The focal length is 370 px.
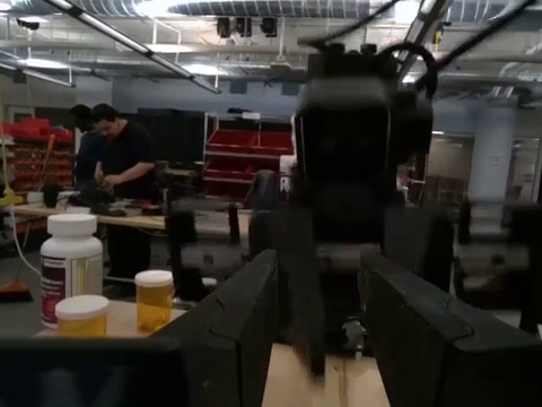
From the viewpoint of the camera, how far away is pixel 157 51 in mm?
4758

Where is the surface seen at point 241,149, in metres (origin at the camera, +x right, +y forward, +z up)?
(-0.373, 4.674, 0.677)

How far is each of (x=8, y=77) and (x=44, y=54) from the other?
542 mm

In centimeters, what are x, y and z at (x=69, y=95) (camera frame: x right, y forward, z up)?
(-286.5, 534.0, 153.4)

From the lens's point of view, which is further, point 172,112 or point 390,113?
point 172,112

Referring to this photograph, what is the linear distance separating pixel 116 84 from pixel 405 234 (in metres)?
5.95

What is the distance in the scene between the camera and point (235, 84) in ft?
17.03

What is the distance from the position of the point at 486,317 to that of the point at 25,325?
310.0 cm

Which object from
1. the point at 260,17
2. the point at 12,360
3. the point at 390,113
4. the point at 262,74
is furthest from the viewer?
the point at 262,74

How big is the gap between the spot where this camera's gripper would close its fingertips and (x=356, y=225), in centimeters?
7.8

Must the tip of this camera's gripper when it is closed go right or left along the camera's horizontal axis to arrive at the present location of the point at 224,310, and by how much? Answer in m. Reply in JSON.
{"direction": "left", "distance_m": 0.025}

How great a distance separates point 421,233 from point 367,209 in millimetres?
35

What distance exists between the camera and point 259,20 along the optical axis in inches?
158.95

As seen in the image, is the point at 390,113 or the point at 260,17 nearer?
the point at 390,113

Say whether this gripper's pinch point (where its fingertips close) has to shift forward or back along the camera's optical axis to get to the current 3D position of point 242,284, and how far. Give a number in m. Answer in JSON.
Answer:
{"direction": "back", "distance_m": 0.027}

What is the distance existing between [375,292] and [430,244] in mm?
78

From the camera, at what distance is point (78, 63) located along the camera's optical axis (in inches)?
204.63

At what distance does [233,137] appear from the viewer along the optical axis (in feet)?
15.59

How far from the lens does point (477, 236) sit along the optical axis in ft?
0.58

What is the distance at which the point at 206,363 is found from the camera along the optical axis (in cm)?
4.4

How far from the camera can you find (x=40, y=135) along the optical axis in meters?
4.14

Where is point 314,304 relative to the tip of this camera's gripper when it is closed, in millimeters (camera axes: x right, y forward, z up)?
(-1, 16, -15)

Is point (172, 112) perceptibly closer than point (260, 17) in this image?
No

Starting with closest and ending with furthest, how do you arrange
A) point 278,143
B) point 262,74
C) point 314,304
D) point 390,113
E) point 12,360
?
point 12,360 < point 314,304 < point 390,113 < point 278,143 < point 262,74

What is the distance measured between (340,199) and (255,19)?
4.35 metres

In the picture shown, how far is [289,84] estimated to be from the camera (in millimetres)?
5123

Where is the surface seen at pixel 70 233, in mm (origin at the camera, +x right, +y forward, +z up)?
(-234, 437, -35)
